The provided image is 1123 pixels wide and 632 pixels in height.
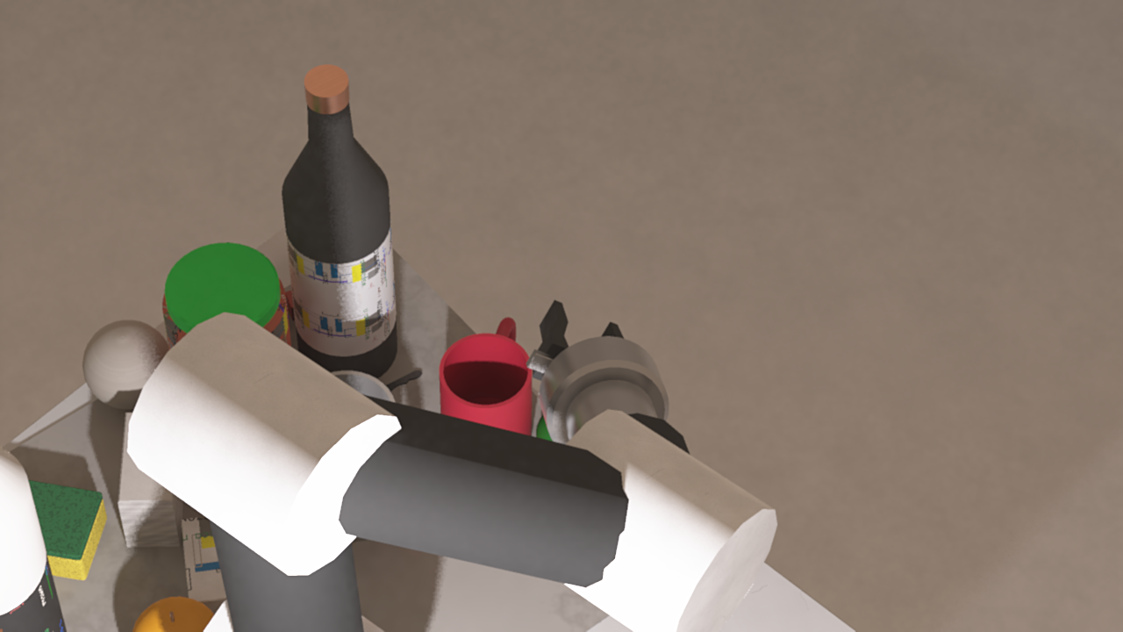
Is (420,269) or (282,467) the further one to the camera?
(420,269)

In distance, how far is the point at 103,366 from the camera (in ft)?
6.46

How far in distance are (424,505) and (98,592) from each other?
48.5 cm

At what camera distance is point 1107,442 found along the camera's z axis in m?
3.00

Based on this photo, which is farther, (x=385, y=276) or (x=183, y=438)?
(x=385, y=276)

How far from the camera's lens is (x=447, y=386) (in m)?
1.93

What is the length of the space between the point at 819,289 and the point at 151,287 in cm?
77.6

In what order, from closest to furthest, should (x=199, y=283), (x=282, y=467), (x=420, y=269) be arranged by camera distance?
(x=282, y=467)
(x=199, y=283)
(x=420, y=269)

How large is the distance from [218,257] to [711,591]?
0.52 metres

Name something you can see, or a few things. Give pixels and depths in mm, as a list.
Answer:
- ball [122, 361]: 1965 mm

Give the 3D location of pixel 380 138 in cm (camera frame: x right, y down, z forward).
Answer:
(-22.0, -21.6, 325.5)

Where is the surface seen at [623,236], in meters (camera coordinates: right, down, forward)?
(0.073, -0.094, 3.167)

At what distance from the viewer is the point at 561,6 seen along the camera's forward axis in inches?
133.60

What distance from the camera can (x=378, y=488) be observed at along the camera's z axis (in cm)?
150.2

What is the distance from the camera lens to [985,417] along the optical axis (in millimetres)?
3016

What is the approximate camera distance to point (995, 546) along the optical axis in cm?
291.2

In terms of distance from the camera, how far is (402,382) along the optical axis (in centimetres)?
203.0

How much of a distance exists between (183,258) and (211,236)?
1.25 m
